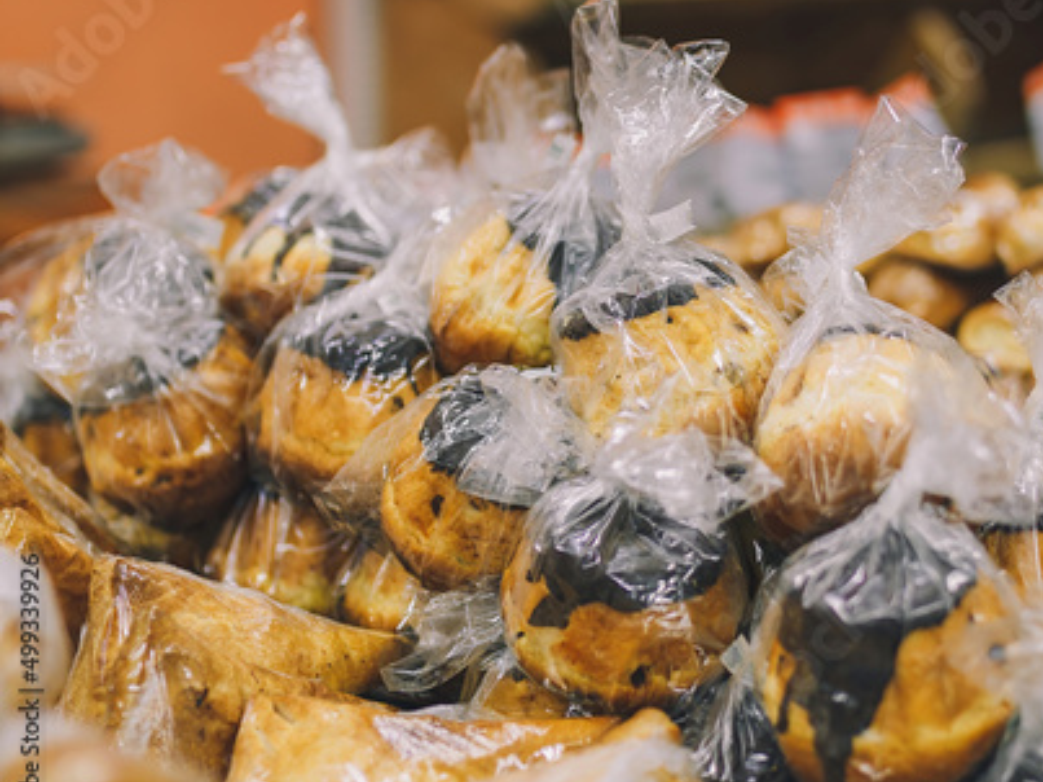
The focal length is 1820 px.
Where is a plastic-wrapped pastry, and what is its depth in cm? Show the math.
Position in the image: (852, 340)
Edge pixels: (795, 542), (909, 117)
Size in pixels = sqrt((909 - 795)^2 + (542 - 117)^2) = 440 px
Physical size: about 14.7 cm
Distance = focal length * physical size / size in pixels = 1820 * 14.7 / 440 = 60.8 cm
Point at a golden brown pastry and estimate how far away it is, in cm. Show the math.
Position in the image: (203, 659)
Edge pixels: (76, 661), (405, 651)
Size in pixels = sqrt((405 - 76)^2 + (661 - 651)^2) = 329 px
Physical size: about 11.4 cm
Distance = focal length * physical size / size in pixels = 1820 * 11.4 / 329 = 63.1 cm
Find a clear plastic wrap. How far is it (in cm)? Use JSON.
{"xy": [894, 633], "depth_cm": 53.9}
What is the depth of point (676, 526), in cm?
59.7
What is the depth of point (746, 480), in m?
0.59
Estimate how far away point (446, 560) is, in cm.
65.7
